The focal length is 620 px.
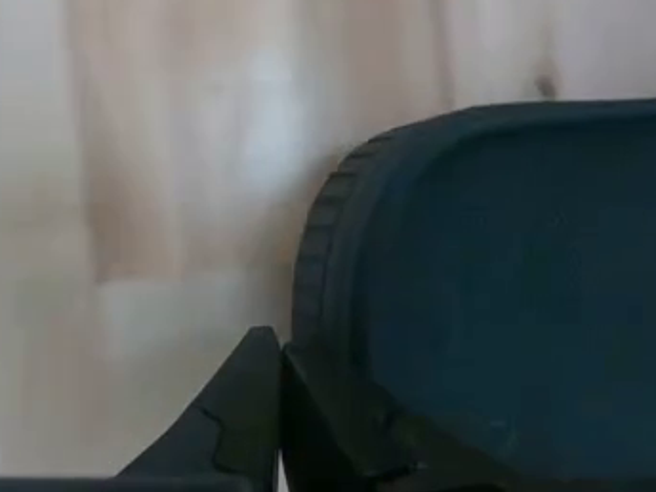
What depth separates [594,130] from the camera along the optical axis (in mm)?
146

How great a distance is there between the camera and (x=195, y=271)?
0.12m

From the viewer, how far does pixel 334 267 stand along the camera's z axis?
4.51 inches

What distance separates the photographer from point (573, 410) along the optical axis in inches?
5.78

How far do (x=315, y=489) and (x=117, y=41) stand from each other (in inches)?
3.46

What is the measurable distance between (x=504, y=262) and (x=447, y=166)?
0.02 metres

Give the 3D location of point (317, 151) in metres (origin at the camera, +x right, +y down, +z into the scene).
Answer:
(-0.003, -0.019, 0.130)

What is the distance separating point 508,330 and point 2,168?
10.8cm

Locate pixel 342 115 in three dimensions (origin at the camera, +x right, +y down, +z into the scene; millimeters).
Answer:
(2, -27, 132)

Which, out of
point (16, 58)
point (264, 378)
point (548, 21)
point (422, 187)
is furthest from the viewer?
point (548, 21)

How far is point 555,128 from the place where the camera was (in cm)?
14.2

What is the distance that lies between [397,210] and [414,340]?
0.03 meters

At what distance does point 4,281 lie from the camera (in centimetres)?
10.8

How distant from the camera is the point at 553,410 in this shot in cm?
14.5

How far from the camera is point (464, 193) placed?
133 millimetres

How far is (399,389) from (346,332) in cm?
2.2

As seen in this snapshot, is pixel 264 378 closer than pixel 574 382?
Yes

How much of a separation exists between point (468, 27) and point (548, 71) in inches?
0.87

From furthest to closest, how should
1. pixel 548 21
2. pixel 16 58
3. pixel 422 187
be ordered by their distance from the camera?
pixel 548 21 > pixel 422 187 > pixel 16 58

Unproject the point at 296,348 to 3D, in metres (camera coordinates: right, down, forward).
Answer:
(-0.005, 0.016, 0.097)

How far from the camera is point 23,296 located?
0.11 metres

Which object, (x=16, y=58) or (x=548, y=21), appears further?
(x=548, y=21)

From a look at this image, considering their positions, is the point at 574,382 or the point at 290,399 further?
the point at 574,382
